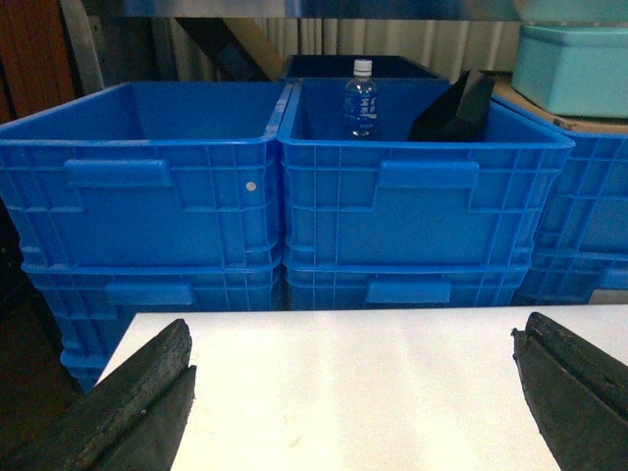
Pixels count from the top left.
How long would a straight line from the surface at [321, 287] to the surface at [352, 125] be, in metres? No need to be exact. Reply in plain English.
Roughly 0.35 m in a straight line.
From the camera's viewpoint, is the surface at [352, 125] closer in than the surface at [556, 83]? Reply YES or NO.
NO
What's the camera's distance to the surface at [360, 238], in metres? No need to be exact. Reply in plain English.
Roughly 0.46 m from the viewpoint.
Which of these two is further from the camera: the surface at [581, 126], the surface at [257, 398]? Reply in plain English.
The surface at [581, 126] is farther.
